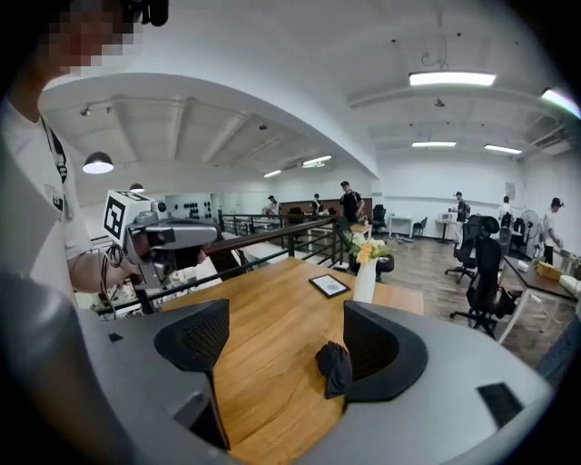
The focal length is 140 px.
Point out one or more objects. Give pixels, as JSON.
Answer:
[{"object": "folded umbrella", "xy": [330, 362]}]

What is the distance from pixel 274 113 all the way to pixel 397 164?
199.82 inches

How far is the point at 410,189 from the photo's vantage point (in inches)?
150.48

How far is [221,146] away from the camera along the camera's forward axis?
155.96 inches

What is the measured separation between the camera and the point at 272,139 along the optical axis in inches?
151.28

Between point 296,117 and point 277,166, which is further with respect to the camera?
point 277,166

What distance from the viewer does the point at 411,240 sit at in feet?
12.391

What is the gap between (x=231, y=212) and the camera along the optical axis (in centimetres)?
592.9

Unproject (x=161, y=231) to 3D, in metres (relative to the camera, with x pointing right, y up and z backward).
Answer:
(-0.170, 0.004, -0.143)

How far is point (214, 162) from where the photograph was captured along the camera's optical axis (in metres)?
5.220

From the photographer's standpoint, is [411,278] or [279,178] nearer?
[411,278]

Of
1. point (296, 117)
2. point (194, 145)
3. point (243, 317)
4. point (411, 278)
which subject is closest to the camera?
point (243, 317)

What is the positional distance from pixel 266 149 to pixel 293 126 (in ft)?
12.351

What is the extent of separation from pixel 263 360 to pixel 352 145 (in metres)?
3.196

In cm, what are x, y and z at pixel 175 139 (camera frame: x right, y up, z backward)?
(-350.0, 290.8, -300.1)

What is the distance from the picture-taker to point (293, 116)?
1.165 m

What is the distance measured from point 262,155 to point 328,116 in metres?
4.135

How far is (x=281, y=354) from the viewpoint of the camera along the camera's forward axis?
1.197ft
